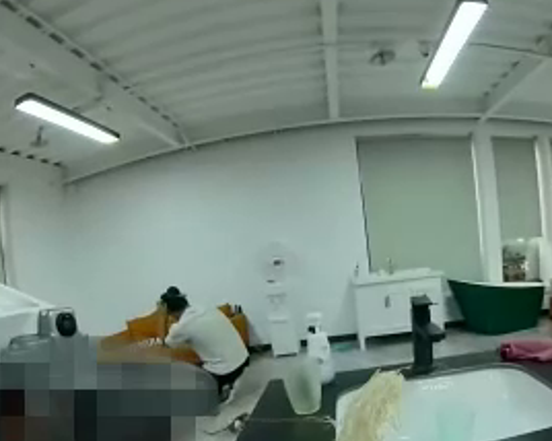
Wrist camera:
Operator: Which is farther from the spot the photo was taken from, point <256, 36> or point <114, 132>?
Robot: Point <114, 132>
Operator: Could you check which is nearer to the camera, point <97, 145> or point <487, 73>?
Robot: Point <487, 73>
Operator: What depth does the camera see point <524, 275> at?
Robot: 327 cm
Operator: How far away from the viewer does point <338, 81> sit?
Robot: 325 cm
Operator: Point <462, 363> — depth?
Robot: 59 cm
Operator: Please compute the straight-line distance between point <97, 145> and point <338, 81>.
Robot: 305 cm
